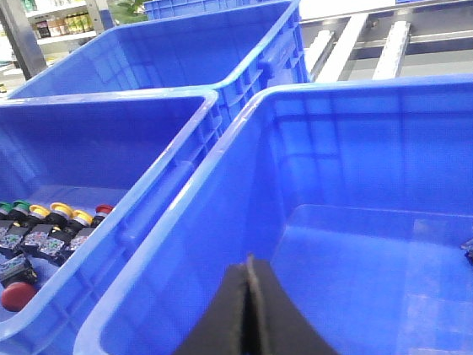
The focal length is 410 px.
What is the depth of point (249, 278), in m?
0.101
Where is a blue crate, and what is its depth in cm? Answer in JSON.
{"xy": [126, 149], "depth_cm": 58.6}
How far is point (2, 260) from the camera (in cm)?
58.7
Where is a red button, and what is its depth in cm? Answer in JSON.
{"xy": [17, 294], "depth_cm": 49.6}
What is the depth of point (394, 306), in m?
0.385
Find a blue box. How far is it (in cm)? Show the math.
Pixel: (232, 45)
Edges: (45, 95), (303, 53)
Span in the image = sqrt((303 - 45)^2 + (95 - 53)^2) = 261 px
Real span ≈ 46.0 cm
Distance = focal length * real span / span in the image = 410 * 46.0 / 261 = 72.3 cm
